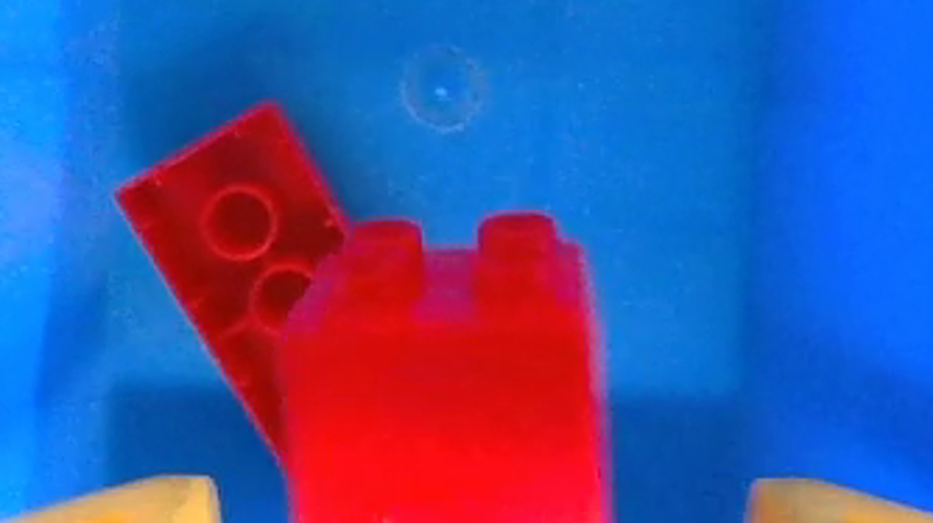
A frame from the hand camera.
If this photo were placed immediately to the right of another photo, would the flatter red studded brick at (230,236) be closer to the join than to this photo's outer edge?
yes
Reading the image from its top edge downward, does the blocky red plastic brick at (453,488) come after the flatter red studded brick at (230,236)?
yes
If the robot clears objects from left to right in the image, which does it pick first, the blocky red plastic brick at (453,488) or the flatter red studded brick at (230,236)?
the flatter red studded brick
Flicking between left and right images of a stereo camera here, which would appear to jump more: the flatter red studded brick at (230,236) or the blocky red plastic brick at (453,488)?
the blocky red plastic brick
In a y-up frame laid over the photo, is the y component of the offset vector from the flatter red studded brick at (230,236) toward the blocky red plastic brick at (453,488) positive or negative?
negative
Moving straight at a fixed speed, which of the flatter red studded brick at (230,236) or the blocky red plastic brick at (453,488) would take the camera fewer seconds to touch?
the blocky red plastic brick
